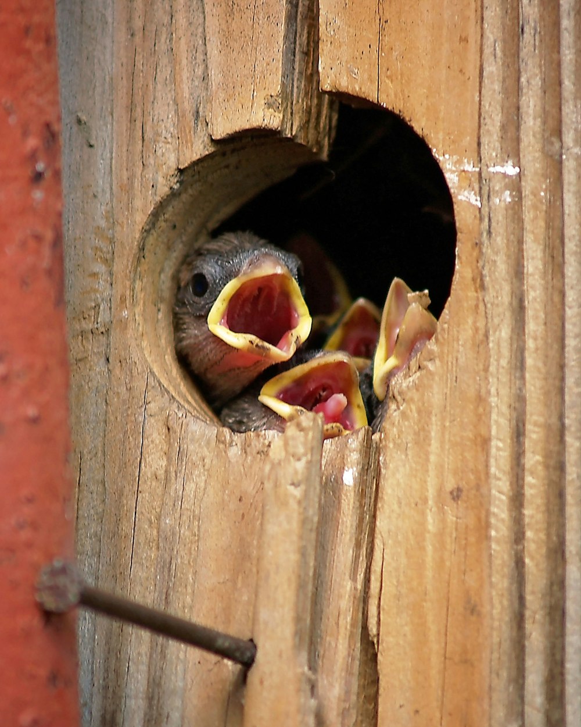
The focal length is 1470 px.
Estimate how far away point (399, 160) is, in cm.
21.7
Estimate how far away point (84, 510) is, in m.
0.176
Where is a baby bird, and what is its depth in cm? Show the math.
Position in the image: (237, 312)
Edge pixels: (214, 406), (255, 235)
Span in the image = sqrt((255 - 214)^2 + (406 - 235)^2) = 176 px
Actual span: about 2.5 cm
Depth = focal length * actual span / span in the image = 1470 * 2.5 / 176 = 20.9 cm
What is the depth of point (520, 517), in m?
0.155
